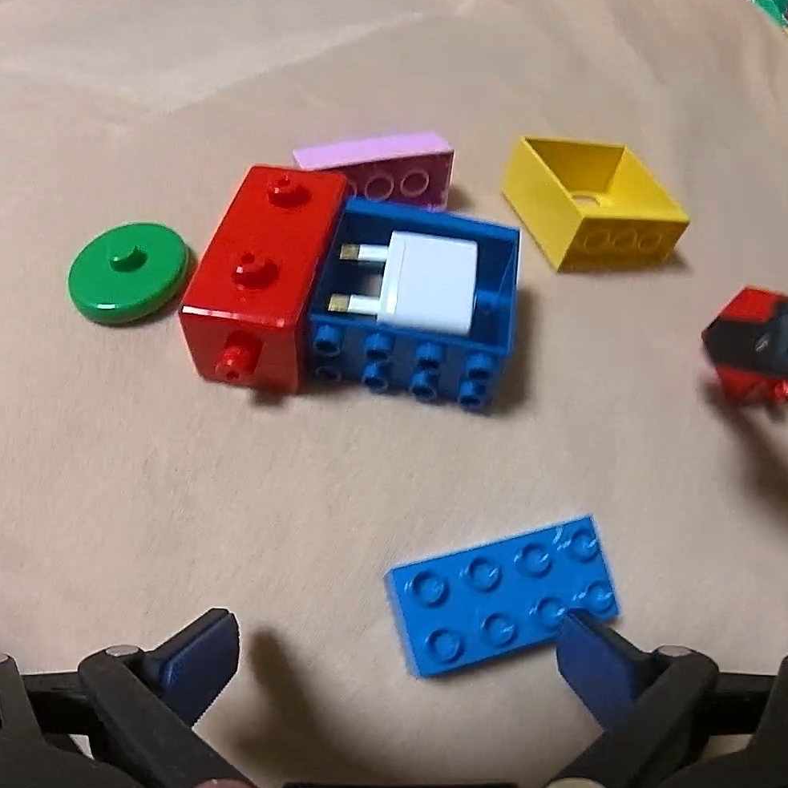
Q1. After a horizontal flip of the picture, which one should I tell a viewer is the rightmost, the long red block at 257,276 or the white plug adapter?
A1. The long red block

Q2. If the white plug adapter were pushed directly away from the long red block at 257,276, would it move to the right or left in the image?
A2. Right

